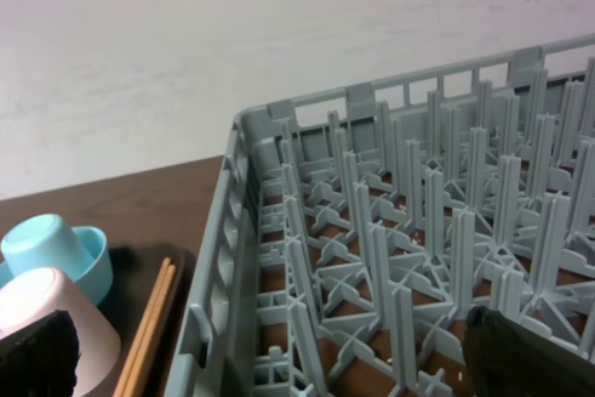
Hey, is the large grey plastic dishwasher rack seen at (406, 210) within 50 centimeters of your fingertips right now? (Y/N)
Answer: Y
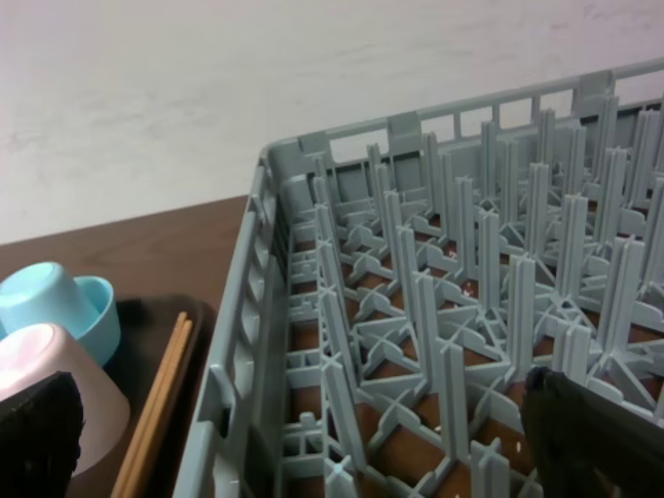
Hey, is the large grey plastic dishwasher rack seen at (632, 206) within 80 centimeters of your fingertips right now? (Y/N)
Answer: Y
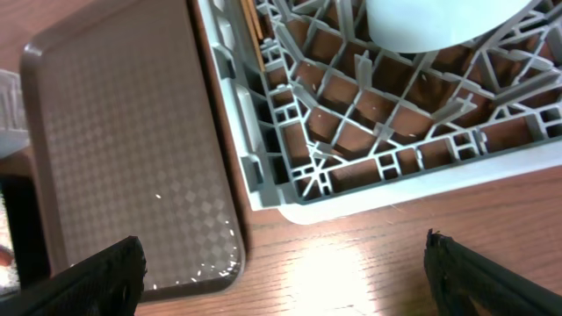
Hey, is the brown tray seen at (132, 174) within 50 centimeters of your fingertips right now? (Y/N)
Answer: Y
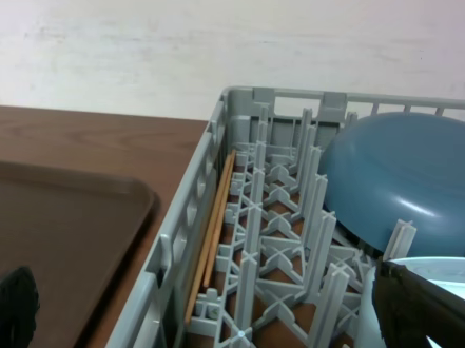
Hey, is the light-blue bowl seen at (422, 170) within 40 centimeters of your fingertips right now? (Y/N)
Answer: Y
